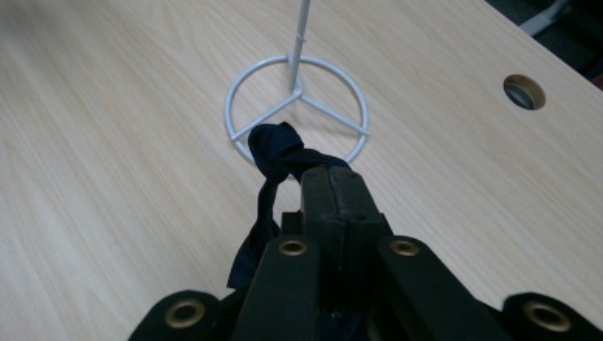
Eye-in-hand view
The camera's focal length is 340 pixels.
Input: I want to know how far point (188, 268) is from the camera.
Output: 0.249 metres
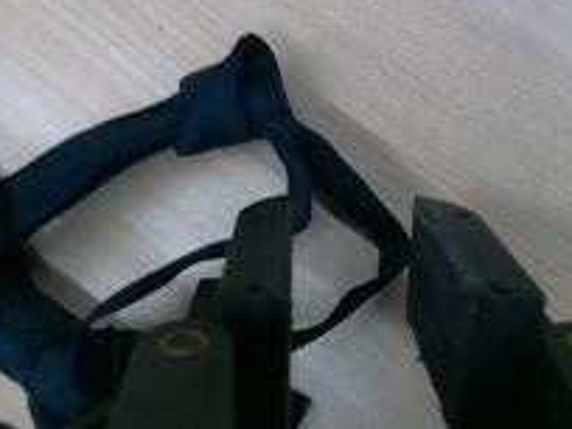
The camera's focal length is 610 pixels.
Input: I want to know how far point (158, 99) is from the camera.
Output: 0.136 metres
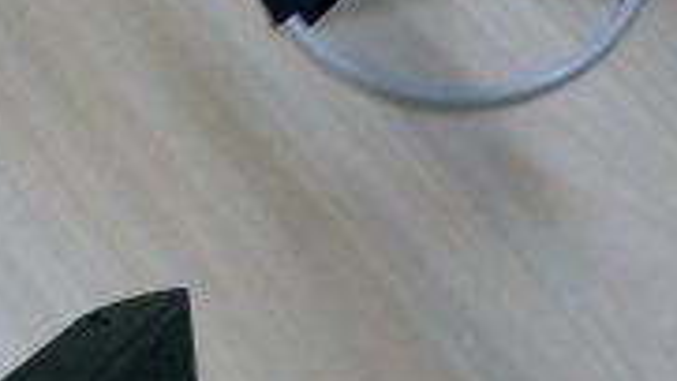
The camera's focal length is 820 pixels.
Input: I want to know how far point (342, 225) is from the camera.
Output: 0.250 metres
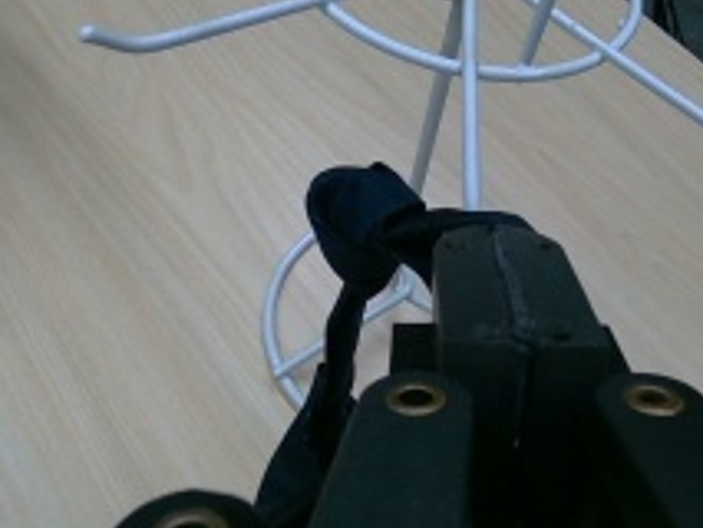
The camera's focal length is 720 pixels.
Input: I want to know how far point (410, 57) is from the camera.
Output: 0.166 metres
